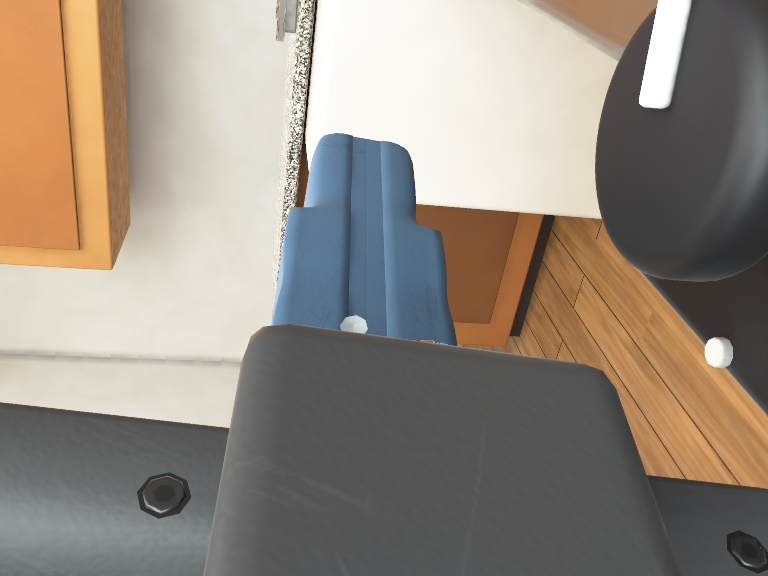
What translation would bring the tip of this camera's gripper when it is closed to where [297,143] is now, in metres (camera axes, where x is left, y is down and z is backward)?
(0.240, -0.390, -1.858)

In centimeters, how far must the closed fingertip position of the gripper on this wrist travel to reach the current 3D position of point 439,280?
4.8

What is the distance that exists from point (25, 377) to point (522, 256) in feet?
7.06

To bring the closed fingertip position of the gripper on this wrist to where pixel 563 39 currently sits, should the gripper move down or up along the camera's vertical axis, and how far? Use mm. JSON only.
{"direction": "up", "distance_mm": 551}

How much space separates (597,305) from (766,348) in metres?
2.00

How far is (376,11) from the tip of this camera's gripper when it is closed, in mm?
1503

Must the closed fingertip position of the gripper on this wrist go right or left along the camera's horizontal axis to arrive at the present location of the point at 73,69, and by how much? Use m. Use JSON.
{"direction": "left", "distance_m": 0.909}

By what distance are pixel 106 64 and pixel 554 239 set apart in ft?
4.98

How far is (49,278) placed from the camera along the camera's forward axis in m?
2.97

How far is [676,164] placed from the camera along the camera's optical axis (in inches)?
3.58

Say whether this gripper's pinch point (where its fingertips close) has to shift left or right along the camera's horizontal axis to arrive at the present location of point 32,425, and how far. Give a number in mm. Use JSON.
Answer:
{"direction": "left", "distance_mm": 28}

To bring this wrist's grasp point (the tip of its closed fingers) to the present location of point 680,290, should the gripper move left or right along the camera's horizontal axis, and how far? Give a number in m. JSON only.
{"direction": "right", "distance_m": 0.062}

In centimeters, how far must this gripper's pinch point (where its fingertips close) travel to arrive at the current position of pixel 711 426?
156.2

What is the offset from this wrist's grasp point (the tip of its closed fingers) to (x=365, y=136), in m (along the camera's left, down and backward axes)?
(0.038, -0.340, -1.530)

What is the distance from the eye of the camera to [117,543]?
62mm

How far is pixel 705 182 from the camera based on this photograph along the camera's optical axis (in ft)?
0.28

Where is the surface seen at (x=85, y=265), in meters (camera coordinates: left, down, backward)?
(1.020, -0.077, -2.419)

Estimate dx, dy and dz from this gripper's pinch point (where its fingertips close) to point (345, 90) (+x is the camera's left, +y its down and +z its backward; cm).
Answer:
(8.2, -43.2, -146.6)

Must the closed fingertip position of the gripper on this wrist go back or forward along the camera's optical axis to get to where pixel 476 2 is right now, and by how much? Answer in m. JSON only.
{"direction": "forward", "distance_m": 1.404}

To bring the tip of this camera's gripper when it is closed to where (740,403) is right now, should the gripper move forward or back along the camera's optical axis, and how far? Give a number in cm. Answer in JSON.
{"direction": "forward", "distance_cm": 127.3}
